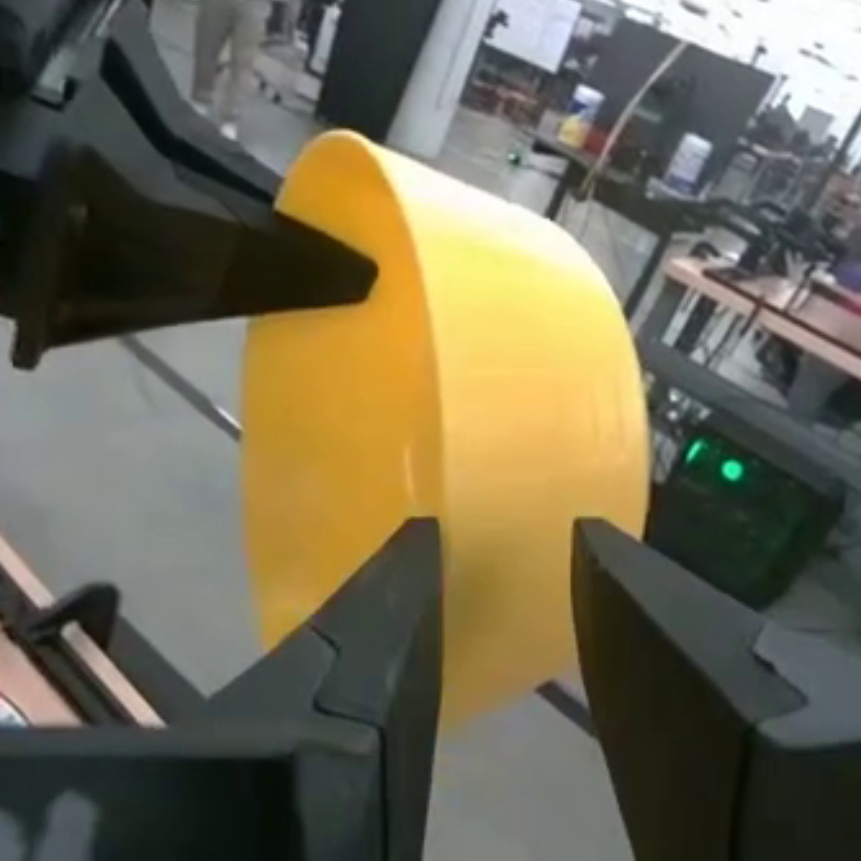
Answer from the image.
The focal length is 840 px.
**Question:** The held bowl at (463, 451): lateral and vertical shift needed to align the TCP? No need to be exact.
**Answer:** 0.01 meters to the left and 0.01 meters up in the gripper's frame.

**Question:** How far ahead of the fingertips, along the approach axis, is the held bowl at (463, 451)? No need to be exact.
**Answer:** That'd be 0.01 meters.

